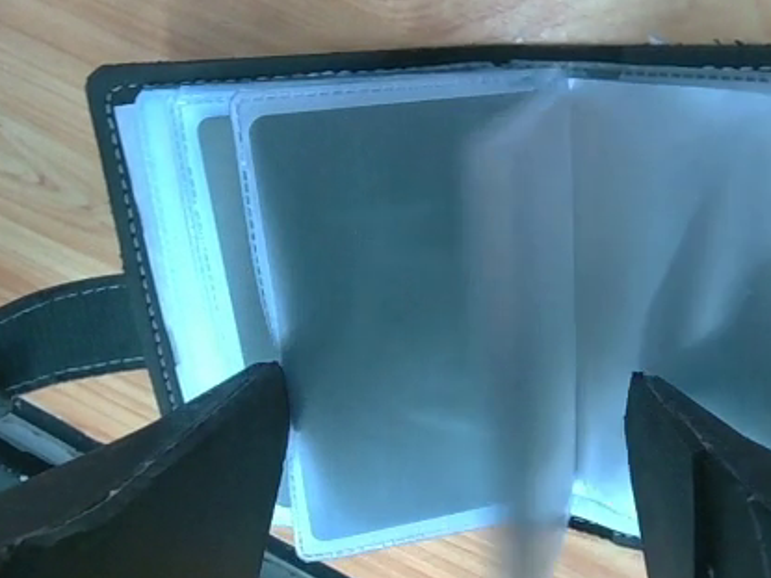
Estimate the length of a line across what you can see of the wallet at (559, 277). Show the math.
Real size ≈ 9.4 cm
Endpoints: (547, 48), (572, 515)
Apparent size = √((572 - 547)² + (515 - 48)²) = 468 px
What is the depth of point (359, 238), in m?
0.137
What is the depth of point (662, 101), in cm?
12.9
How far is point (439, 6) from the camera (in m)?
0.147
